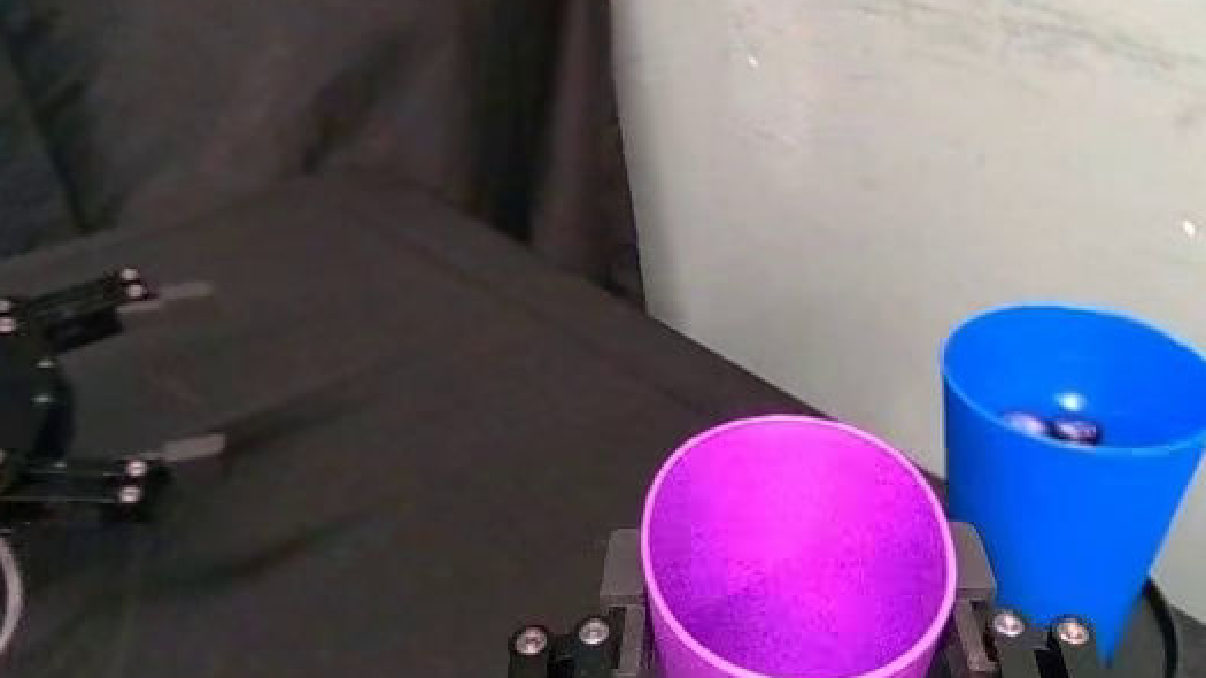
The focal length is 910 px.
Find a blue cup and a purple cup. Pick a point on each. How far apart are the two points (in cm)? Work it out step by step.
Blue cup: pixel (1073, 518), depth ≈ 19.2 cm
Purple cup: pixel (798, 541), depth ≈ 17.4 cm
Gap across the image ≈ 6.0 cm
Depth gap = 19.2 - 17.4 = 1.8 cm
Distance = √(gap across the image² + depth gap²) = √(6.0² + 1.8²) = 6.3 cm
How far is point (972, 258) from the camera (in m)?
0.710
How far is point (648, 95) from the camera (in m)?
0.954
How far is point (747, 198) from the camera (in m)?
0.892
